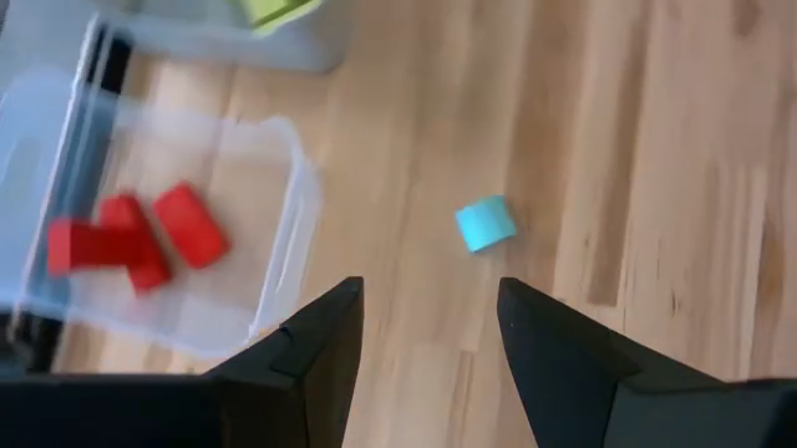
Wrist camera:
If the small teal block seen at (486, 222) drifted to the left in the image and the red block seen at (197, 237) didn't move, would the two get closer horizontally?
Yes.
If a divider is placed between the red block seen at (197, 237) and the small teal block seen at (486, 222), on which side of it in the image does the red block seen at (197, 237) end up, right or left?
Left.
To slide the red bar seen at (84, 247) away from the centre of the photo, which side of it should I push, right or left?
Right.
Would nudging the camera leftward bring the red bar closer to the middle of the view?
Yes.
